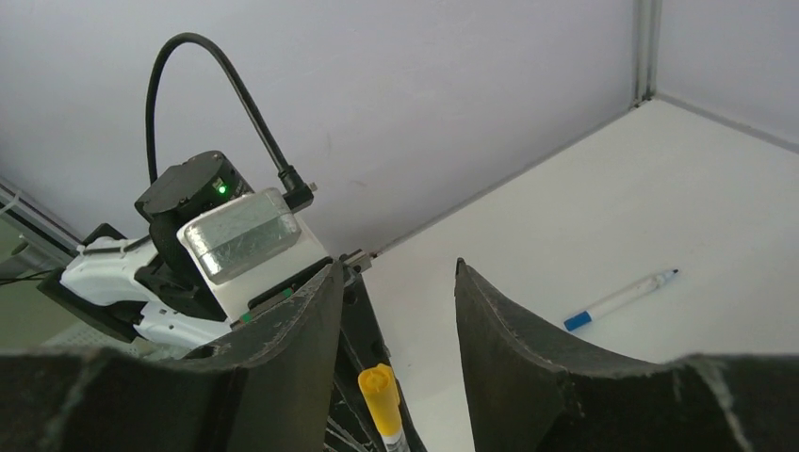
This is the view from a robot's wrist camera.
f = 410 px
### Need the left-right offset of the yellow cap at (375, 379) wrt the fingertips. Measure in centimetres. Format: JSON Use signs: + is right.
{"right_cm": -0.9}

